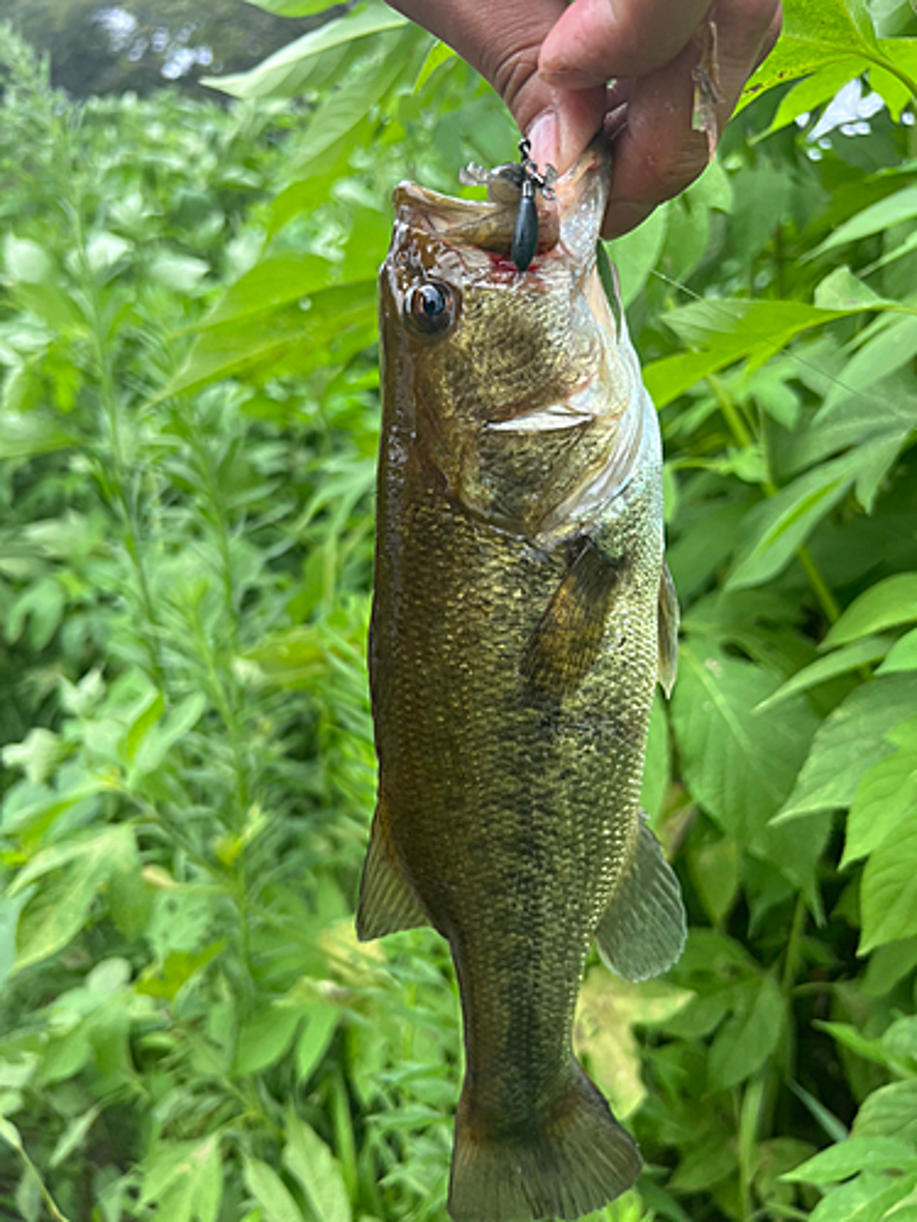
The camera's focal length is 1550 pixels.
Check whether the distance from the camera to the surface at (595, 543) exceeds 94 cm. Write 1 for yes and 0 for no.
0
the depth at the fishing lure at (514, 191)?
44 cm from the camera.
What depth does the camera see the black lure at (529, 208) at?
Looks like 43 cm.
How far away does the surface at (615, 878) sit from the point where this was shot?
It's roughly 49 cm from the lens.
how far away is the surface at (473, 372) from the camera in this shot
Estimated at 48 cm.
